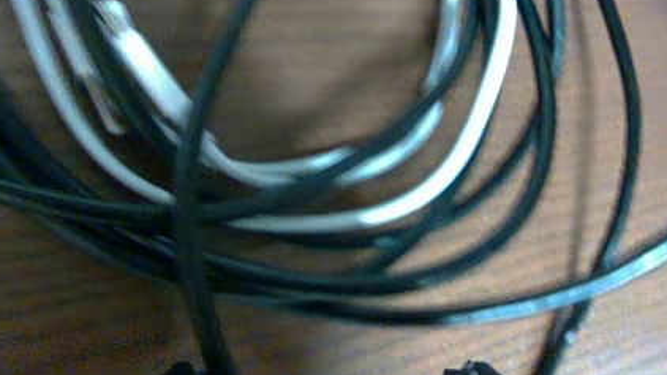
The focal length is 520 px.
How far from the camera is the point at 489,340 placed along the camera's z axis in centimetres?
14.2

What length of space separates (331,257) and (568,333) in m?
0.08

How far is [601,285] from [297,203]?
112 mm

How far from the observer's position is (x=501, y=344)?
14.4cm

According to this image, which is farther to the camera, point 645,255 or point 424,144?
point 645,255

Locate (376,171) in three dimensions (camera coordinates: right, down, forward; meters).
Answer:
(0.011, -0.004, 0.130)

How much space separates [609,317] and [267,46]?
137mm

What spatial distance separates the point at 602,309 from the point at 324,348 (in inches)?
3.97

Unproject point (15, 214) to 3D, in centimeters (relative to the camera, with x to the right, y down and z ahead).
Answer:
(-6.0, 0.5, 9.6)

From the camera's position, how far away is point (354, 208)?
0.13 metres

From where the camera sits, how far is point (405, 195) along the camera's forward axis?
133 mm

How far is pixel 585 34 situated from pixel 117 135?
6.18 inches

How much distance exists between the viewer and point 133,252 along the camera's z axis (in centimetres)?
10.2

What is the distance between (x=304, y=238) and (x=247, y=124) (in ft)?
0.10

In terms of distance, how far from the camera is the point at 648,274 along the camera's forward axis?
0.584ft

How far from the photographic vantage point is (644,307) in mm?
175

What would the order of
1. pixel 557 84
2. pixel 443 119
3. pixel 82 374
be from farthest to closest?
pixel 557 84, pixel 443 119, pixel 82 374

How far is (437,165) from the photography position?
0.14 m

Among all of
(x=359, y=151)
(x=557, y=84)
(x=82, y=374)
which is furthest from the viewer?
(x=557, y=84)

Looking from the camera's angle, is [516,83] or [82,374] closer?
[82,374]

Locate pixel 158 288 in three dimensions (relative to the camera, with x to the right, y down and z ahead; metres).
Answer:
(-0.036, 0.021, 0.106)

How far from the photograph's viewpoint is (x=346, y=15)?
136 mm

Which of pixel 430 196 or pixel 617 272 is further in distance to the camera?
pixel 617 272
